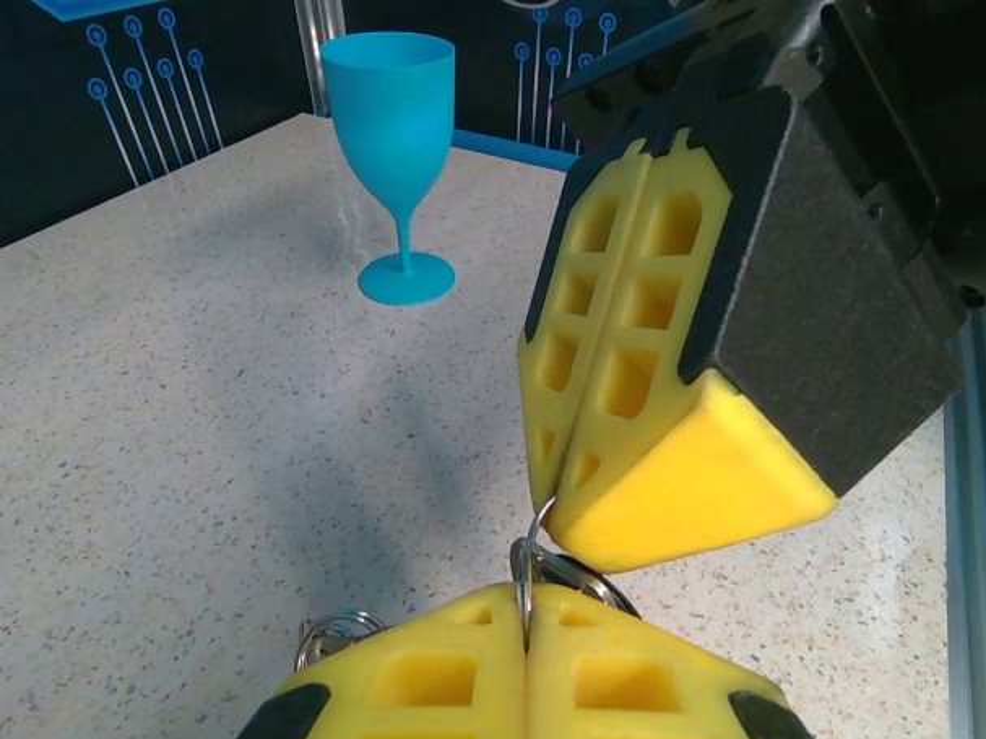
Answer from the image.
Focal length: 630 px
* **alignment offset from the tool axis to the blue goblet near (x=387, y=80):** Left 0.083 m; up 0.067 m.
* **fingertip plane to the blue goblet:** 0.330 m.
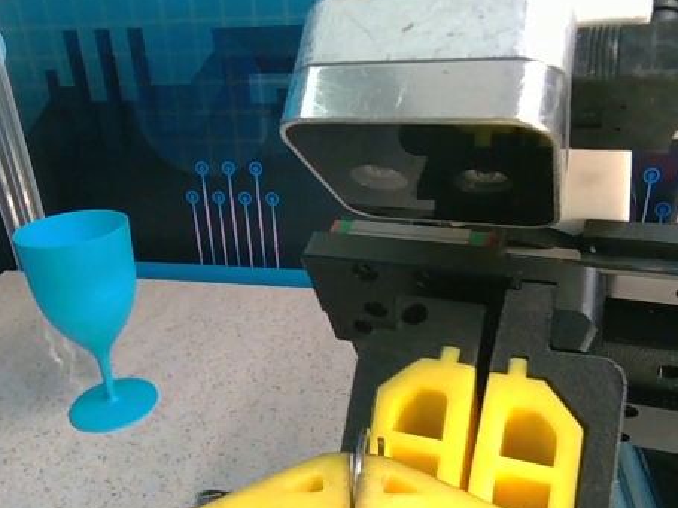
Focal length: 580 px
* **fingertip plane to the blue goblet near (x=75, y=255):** 0.298 m.
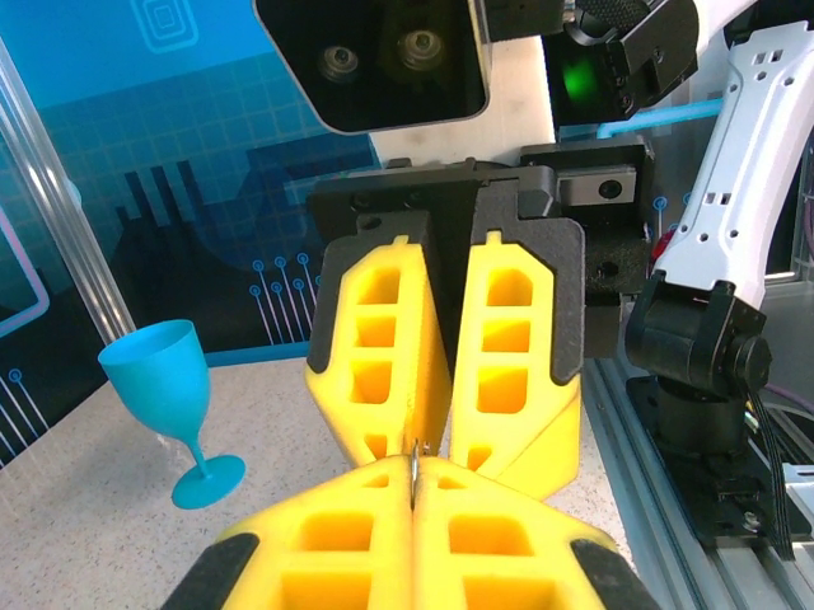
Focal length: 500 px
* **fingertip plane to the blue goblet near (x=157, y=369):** 0.272 m.
